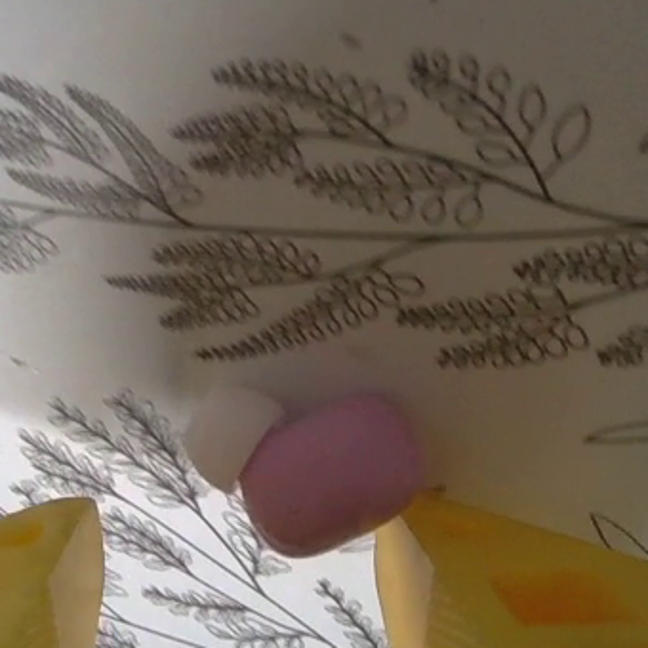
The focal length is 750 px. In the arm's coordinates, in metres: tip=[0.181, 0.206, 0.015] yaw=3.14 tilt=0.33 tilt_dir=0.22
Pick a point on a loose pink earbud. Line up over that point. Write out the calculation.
Loose pink earbud: at (330, 475)
Spot straight below the gripper: (255, 487)
Gap right in the image: about 0.011 m
Gap up in the image: about 0.014 m
Image right, in the arm's axes = (cos(yaw), sin(yaw)) = (cos(3.14), sin(3.14)) = (-1.000, 0.002)
Image up, in the arm's axes = (-sin(yaw), cos(yaw)) = (-0.002, -1.000)
Move = gap right * image right + gap up * image up = 0.011 * (-1.000, 0.002) + 0.014 * (-0.002, -1.000) = (-0.011, -0.014) m
New position = tip + move = (0.181, 0.206) + (-0.011, -0.014) = (0.170, 0.192) m
Distance to move = sqrt((-0.011)^2 + (-0.014)^2) = 0.018 m
Lined up before moving (within 0.02 m)? 0.018 < 0.02, so yes
